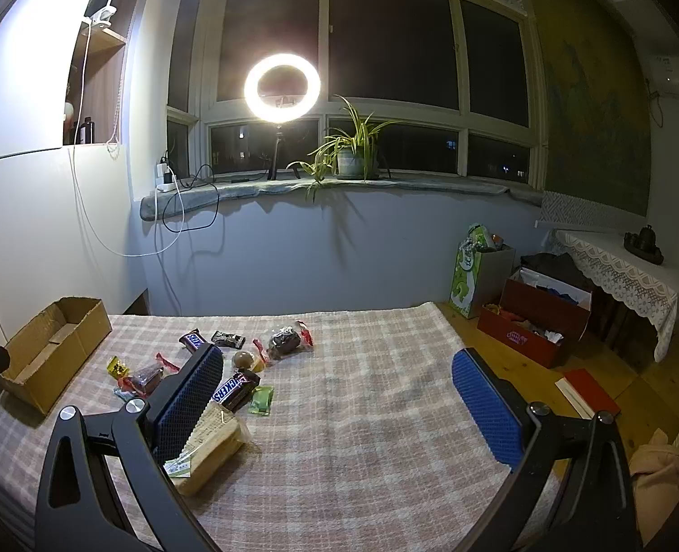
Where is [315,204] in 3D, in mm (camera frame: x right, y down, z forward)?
(-72, -215, 821)

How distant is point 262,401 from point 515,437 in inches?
11.72

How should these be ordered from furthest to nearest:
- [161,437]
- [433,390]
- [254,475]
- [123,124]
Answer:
[123,124], [433,390], [254,475], [161,437]

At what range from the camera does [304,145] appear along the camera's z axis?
144.3 centimetres

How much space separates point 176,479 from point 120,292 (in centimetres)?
76.2

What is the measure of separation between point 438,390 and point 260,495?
239 millimetres

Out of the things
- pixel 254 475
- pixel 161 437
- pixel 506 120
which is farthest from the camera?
pixel 506 120

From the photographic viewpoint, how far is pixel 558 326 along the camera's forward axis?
630 millimetres

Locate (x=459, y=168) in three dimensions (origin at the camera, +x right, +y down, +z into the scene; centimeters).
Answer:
(77.9, -68.9, 157.7)

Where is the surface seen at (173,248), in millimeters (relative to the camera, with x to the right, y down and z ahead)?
(-557, -91, 809)

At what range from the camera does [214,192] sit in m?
0.758

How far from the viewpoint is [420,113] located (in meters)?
1.406

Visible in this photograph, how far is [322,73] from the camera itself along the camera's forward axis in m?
1.252

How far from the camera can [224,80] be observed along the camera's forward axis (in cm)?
119.8

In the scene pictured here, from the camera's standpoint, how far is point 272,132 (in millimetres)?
1393

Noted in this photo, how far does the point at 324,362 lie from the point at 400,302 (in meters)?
0.658

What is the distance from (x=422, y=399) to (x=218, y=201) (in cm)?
76.3

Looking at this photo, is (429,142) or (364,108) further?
(429,142)

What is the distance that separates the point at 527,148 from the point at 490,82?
0.566 m

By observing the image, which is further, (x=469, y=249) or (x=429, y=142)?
(x=429, y=142)

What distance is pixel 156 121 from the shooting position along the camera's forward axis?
0.791 meters

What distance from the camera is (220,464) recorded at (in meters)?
0.203

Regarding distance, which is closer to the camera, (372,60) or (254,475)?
(254,475)
